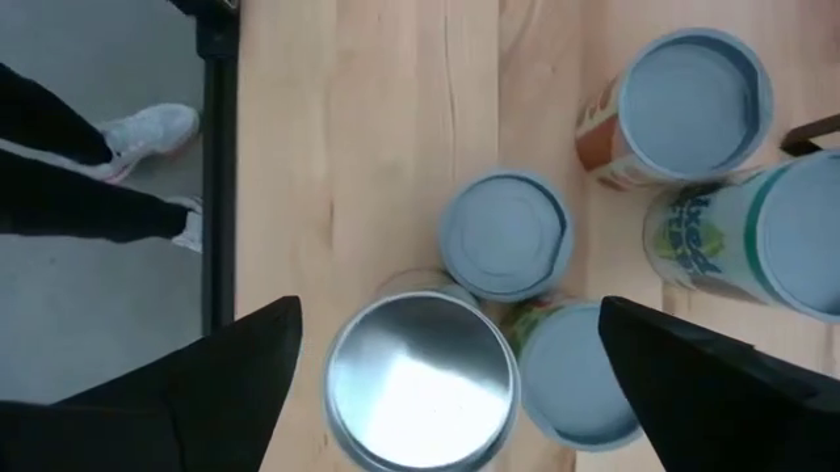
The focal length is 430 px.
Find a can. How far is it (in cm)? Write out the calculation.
Position in the image: (675, 122)
Opposite edges: (628, 67), (726, 171)
Size in pixels = sqrt((726 - 628)**2 + (171 - 67)**2) = 143 px
Real size ~ 6.2 cm
Distance = focal length * real size / size in pixels = 430 * 6.2 / 143 = 18.6 cm
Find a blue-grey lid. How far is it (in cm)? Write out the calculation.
Position in the image: (505, 236)
Opposite edges: (443, 262), (568, 212)
Size in pixels = sqrt((568 - 443)**2 + (262 - 212)**2) = 135 px
Real size ~ 6.5 cm
Distance = focal length * real size / size in pixels = 430 * 6.5 / 135 = 20.7 cm
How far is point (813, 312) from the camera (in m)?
0.153
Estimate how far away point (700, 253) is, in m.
0.187
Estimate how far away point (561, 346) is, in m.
0.186
